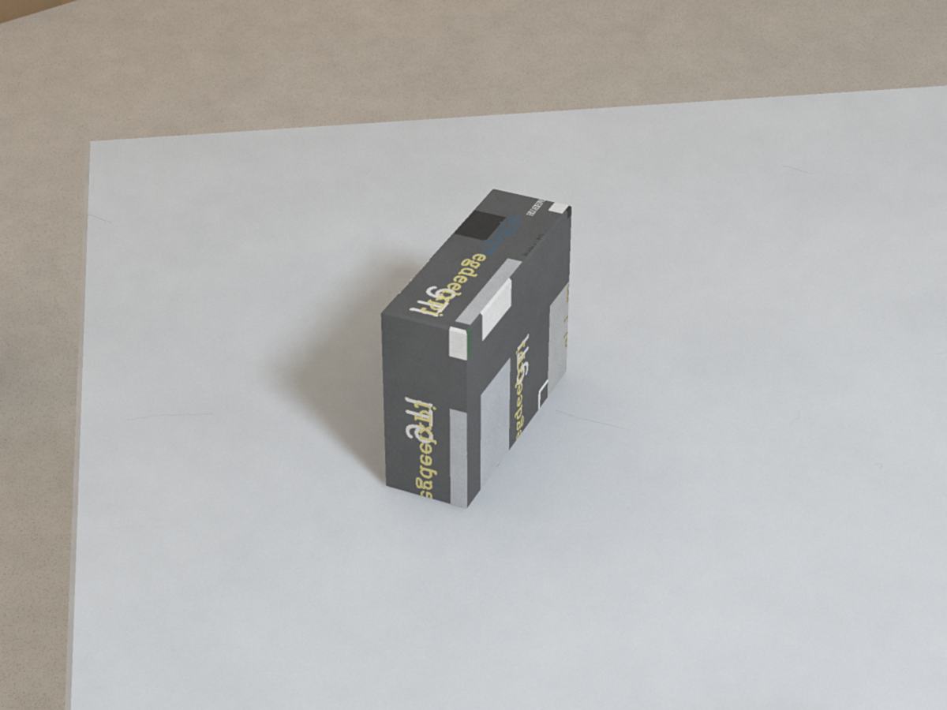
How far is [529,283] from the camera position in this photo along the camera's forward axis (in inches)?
25.10

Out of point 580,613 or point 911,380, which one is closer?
point 580,613

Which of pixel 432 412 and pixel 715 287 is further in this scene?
pixel 715 287

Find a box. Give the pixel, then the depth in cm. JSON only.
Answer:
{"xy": [475, 346], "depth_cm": 60.4}

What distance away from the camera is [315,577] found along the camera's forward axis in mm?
605

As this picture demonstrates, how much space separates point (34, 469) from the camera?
194.0 centimetres

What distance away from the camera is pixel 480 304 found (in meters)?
0.61

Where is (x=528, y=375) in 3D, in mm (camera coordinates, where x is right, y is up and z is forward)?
(18, -7, 658)

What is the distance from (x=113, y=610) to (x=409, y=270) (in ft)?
0.70

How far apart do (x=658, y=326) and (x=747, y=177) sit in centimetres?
12.1

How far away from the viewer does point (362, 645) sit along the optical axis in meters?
0.58

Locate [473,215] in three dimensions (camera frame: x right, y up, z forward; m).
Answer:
(0.000, 0.046, 0.652)

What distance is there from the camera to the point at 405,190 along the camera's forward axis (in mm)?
806

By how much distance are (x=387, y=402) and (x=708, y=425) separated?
0.12m

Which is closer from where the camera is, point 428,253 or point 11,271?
point 428,253

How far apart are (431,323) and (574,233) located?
0.622 ft

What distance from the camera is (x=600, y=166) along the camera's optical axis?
32.41 inches

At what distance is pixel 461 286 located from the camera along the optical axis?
2.020ft
